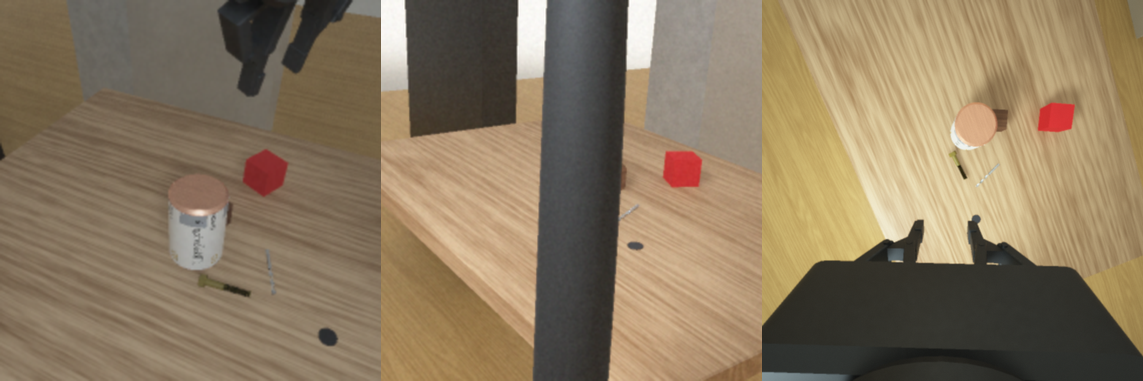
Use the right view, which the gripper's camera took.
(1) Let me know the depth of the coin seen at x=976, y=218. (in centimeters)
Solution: 50.0 centimeters
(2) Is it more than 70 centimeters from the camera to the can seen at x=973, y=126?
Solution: nope
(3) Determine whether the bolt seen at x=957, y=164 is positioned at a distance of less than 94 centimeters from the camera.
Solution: yep
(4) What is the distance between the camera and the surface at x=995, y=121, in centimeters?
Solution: 36.8 centimeters
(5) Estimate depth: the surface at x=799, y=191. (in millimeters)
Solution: 1326 millimeters
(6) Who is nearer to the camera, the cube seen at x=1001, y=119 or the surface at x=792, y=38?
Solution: the cube seen at x=1001, y=119
